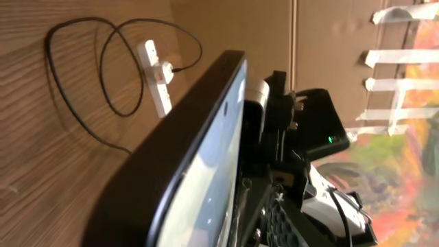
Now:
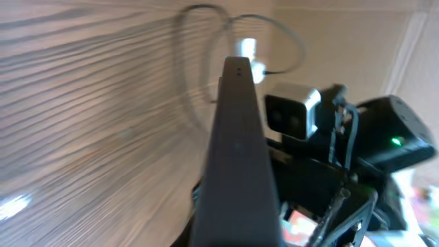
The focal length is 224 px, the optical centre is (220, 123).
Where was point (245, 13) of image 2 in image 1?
[134, 16]
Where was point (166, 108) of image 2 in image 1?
[66, 140]
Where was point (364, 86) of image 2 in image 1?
[269, 57]
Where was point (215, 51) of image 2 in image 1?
[111, 64]
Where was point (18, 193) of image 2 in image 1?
out of view
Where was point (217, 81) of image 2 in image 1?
[124, 93]
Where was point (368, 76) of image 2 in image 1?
[270, 48]
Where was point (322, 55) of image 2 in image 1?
[226, 38]
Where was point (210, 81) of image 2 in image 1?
[115, 95]
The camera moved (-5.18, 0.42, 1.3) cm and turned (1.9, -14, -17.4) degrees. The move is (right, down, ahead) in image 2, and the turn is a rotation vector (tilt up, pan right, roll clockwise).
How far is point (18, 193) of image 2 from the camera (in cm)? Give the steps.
Same point in image 1: out of view, so can't triangulate
Depth by eye ≈ 17.9 cm
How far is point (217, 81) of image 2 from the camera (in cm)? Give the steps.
Same point in image 1: (124, 93)
Lens distortion: small
Without the rotation = (124, 93) rotated by (-1.9, 14, 17.4) degrees = (194, 85)
Disparity in x = 194 - 217 = -23 px
Pixels from centre = 194 - 220 = -26 px
Depth = (focal length × move right - pixels from centre × move ahead) / disparity = (224 × (-5.18) - (-26) × 1.3) / (-23) = (-1160.32 - (-33.8)) / (-23) = -1126.52 / (-23) = 49.0 cm
